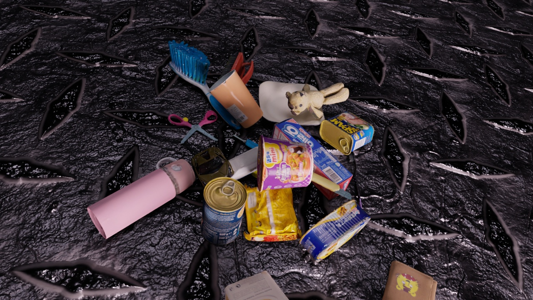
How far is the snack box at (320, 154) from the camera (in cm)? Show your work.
Endpoints: (275, 124), (344, 190)
Real size ≈ 21.2 cm
Apparent size = √((344 − 275)² + (190 − 124)²) = 95 px
Focal length ≈ 380 px
Distance = focal length × real size / apparent size = 380 × 21.2 / 95 = 84.8 cm
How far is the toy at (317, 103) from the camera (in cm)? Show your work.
Endpoints: (285, 96), (349, 94)
Real size ≈ 15.6 cm
Apparent size = √((349 − 285)² + (96 − 94)²) = 64 px
Distance = focal length × real size / apparent size = 380 × 15.6 / 64 = 92.6 cm
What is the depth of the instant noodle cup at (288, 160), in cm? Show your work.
Endpoints: (257, 163), (313, 163)
Real size ≈ 10.9 cm
Apparent size = 313 − 257 = 56 px
Distance = focal length × real size / apparent size = 380 × 10.9 / 56 = 74.0 cm
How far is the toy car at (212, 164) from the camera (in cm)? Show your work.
Endpoints: (195, 175), (228, 160)
Real size ≈ 7.1 cm
Apparent size = √((228 − 195)² + (175 − 160)²) = 36 px
Distance = focal length × real size / apparent size = 380 × 7.1 / 36 = 74.9 cm
